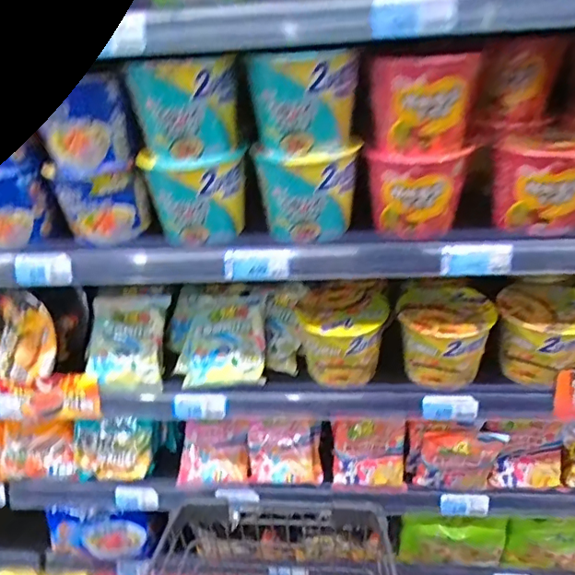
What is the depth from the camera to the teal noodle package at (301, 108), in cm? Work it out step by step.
Edges: (246, 76), (358, 76)
Physical size parallel to the image plane ≈ 12.6 cm
Apparent size = 358 - 246 = 112 px
Focal length ≈ 520 px
Depth = focal length * physical size / apparent size = 520 * 12.6 / 112 = 58.5 cm
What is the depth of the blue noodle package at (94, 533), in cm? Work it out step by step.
Edges: (48, 530), (156, 538)
Physical size parallel to the image plane ≈ 20.7 cm
Apparent size = sqrt((156 - 48)^2 + (538 - 530)^2) = 108 px
Depth = focal length * physical size / apparent size = 520 * 20.7 / 108 = 99.7 cm
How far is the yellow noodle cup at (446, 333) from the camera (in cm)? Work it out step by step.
Edges: (445, 279), (445, 388)
Physical size parallel to the image plane ≈ 16.4 cm
Apparent size = 388 - 279 = 109 px
Depth = focal length * physical size / apparent size = 520 * 16.4 / 109 = 78.2 cm
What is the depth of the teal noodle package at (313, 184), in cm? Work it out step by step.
Edges: (250, 153), (359, 153)
Physical size parallel to the image plane ≈ 13.4 cm
Apparent size = 359 - 250 = 109 px
Depth = focal length * physical size / apparent size = 520 * 13.4 / 109 = 63.9 cm
